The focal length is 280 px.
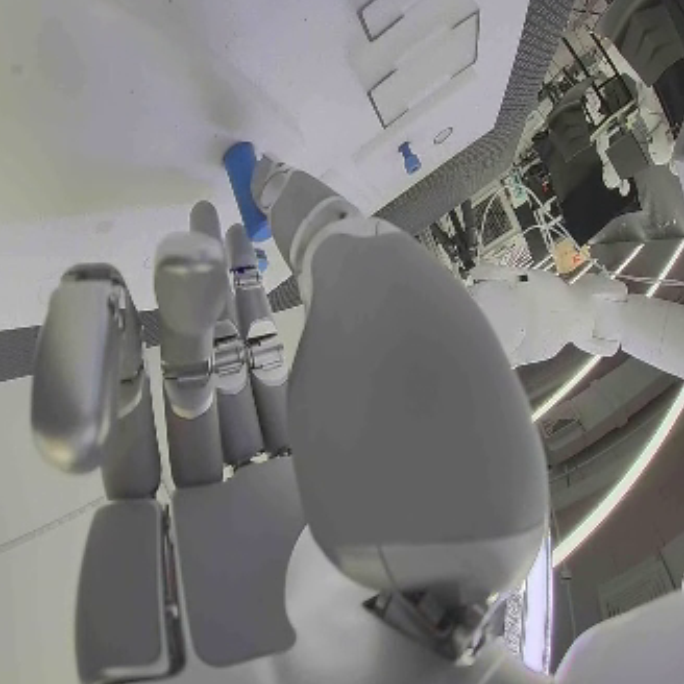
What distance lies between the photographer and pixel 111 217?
0.116 meters

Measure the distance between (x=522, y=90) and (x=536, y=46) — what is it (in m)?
0.076

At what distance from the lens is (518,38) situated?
14.2cm

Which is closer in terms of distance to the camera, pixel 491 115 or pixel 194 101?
pixel 194 101

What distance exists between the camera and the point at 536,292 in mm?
347

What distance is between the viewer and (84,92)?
55 mm

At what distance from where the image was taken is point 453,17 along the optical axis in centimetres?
9.1

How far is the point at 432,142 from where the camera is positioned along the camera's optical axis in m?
0.238

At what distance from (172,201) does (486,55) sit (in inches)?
9.35

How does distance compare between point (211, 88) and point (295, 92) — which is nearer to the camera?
point (211, 88)

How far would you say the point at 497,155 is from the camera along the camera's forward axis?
1.391 ft

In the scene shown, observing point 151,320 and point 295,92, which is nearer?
point 295,92

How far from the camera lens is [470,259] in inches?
30.58

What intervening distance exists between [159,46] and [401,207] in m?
0.377

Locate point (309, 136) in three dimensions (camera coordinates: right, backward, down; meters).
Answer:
(-0.019, -0.152, -0.100)

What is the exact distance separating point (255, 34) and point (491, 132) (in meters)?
0.348

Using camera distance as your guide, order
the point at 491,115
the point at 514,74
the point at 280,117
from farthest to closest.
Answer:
the point at 491,115, the point at 514,74, the point at 280,117

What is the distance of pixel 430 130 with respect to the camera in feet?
0.702

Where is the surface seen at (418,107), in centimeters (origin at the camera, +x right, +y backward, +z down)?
(5.9, -17.0, -13.3)

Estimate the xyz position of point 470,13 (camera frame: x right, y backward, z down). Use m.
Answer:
(0.068, -0.090, -0.124)

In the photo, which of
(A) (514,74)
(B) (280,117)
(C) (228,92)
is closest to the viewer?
(C) (228,92)

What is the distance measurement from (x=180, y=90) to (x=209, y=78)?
0.51 inches

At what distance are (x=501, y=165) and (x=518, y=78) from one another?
36.3 cm
